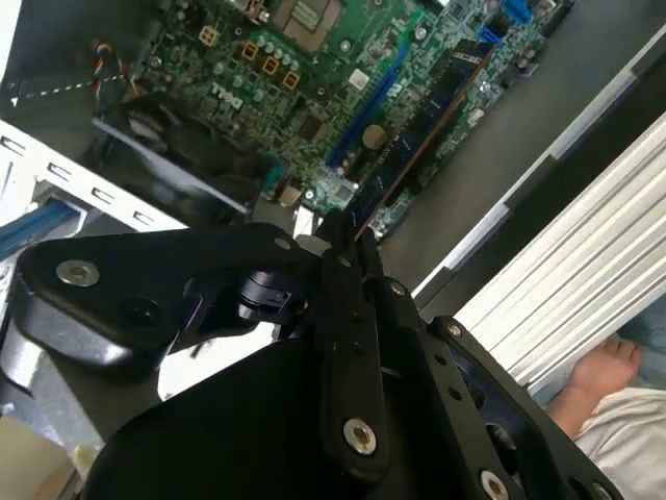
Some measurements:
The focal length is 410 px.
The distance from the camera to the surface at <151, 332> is 6.7 centimeters.
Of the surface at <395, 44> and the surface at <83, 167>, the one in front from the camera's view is the surface at <83, 167>.
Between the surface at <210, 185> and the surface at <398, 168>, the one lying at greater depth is the surface at <210, 185>.
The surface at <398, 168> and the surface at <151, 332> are 10.2 centimeters apart.
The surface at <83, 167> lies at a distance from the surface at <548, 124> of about 26.4 centimeters.
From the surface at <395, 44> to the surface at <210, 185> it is 18.9 centimeters.
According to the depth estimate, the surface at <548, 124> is 25.3 centimeters from the camera.
